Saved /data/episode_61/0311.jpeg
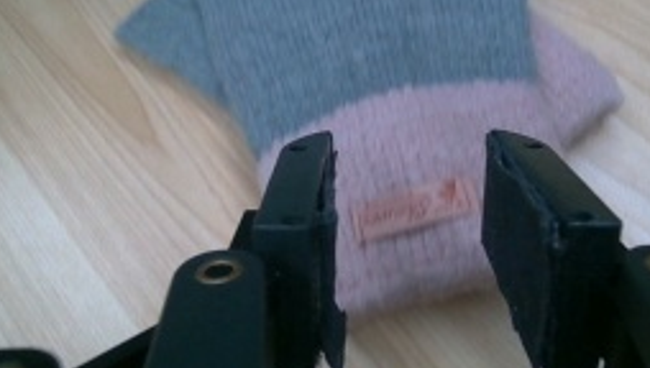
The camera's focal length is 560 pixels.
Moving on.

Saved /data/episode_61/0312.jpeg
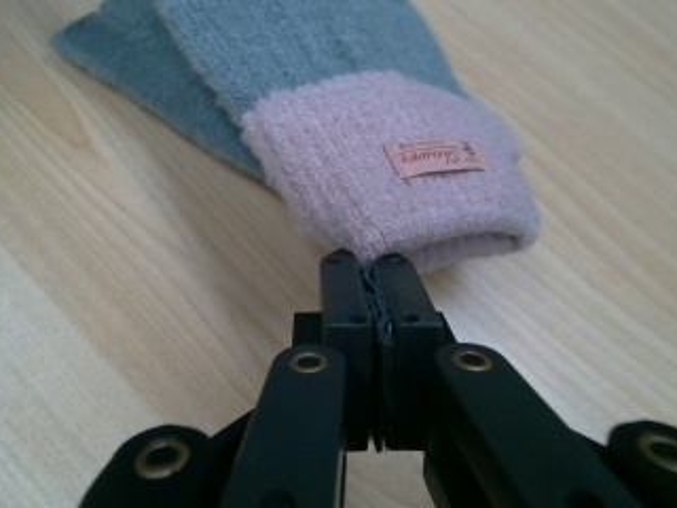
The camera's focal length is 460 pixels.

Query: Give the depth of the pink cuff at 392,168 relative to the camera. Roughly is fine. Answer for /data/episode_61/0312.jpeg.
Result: ~11 centimeters
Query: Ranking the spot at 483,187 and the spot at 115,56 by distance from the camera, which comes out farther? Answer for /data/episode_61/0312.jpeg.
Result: the spot at 115,56
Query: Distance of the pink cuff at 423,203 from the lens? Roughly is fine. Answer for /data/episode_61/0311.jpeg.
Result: ~14 centimeters
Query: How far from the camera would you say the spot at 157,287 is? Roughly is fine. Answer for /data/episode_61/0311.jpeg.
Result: ~18 centimeters
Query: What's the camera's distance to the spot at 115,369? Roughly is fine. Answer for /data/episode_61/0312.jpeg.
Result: ~13 centimeters
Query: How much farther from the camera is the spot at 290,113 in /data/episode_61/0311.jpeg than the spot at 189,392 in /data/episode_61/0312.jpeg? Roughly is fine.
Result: 3 centimeters
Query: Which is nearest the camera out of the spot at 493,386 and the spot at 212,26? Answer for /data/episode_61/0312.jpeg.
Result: the spot at 493,386
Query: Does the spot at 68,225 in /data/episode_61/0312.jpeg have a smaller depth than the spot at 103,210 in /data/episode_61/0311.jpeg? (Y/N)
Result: Y
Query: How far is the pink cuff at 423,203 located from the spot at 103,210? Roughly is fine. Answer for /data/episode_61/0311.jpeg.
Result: ~11 centimeters
